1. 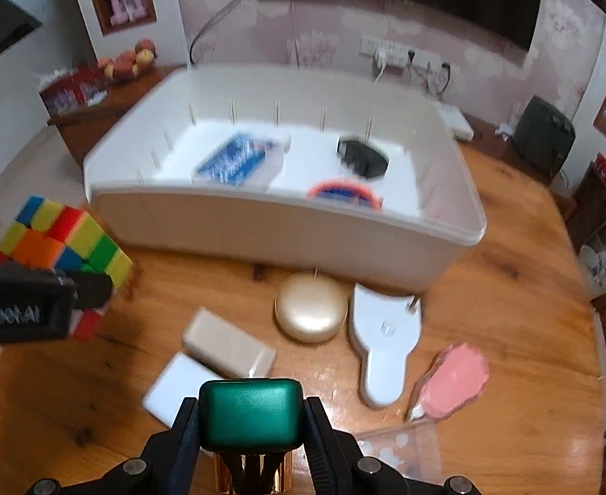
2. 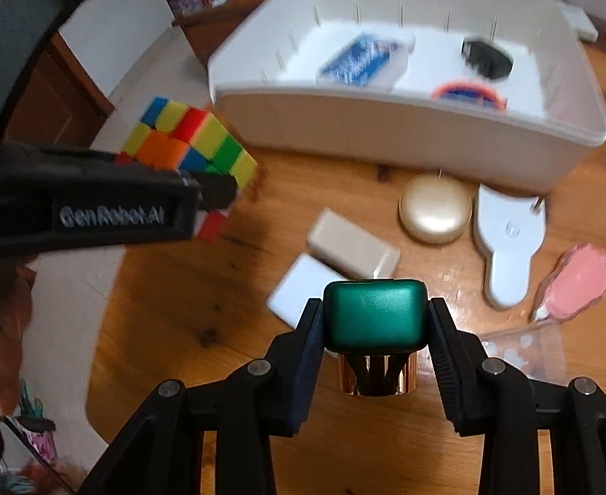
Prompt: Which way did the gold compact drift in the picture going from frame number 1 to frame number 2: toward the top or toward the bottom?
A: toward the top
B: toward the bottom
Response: A

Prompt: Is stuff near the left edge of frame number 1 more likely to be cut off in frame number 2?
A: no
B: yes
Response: A

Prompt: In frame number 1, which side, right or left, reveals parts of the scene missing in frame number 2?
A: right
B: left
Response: A

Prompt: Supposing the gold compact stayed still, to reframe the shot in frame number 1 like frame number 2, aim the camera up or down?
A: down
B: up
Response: A

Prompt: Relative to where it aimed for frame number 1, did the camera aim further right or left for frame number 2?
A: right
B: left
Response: B

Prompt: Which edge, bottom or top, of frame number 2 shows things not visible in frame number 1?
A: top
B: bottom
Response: B

